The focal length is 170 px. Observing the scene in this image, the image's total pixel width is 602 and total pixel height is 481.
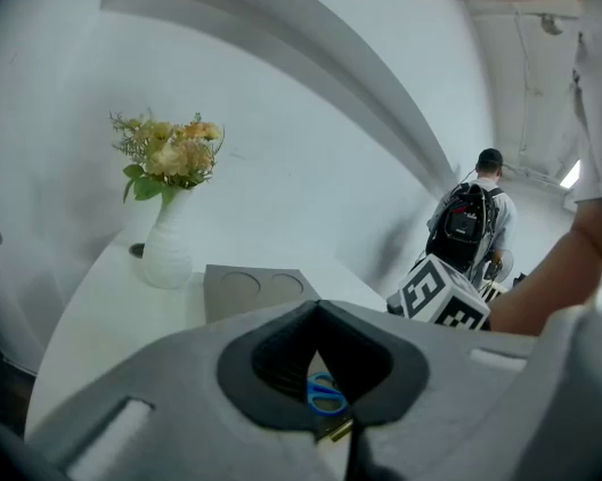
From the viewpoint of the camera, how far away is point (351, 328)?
76 millimetres

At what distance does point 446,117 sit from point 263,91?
0.914 m

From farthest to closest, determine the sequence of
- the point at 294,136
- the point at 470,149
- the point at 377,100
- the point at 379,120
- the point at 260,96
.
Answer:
the point at 470,149, the point at 379,120, the point at 377,100, the point at 294,136, the point at 260,96

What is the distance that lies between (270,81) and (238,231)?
476 millimetres

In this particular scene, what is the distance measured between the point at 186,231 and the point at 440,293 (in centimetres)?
59.0

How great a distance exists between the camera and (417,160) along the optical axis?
2.747ft

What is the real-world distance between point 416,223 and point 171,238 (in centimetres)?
143.8

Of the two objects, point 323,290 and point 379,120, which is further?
point 379,120

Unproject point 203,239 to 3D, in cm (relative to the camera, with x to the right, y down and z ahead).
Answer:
(-30.6, 0.3, 51.2)

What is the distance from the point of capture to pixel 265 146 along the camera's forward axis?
0.468 metres

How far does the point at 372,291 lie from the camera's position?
630 millimetres

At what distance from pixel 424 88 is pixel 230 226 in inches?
36.26

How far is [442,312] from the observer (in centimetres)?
11.8

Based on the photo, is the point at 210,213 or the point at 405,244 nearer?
the point at 210,213

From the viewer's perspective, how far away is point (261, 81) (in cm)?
36.6

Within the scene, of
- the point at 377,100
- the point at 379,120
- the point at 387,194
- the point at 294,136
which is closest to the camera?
the point at 294,136

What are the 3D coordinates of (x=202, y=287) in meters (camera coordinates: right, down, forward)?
(-0.218, 0.107, 0.357)

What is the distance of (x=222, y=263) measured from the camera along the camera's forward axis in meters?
0.578

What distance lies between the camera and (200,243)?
51.1 centimetres

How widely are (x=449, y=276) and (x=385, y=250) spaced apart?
3.380 feet

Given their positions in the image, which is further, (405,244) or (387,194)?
(405,244)

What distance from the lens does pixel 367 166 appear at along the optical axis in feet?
2.238

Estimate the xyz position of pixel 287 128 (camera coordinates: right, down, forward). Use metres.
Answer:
(-0.047, -0.346, 0.468)
